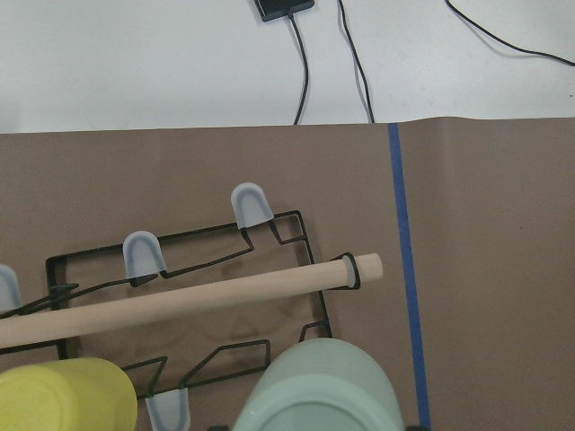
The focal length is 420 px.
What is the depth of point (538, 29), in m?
0.570
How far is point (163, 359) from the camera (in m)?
0.360
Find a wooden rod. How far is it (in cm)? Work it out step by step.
Location: (180, 301)
Edge pixels: (173, 290), (178, 317)
Size in the image = √((178 − 173)² + (317 − 290)²) = 27 px
True size ≈ 1.3 cm
Depth = focal length × true size ÷ size in the image = 420 × 1.3 ÷ 27 = 20.2 cm
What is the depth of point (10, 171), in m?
0.385
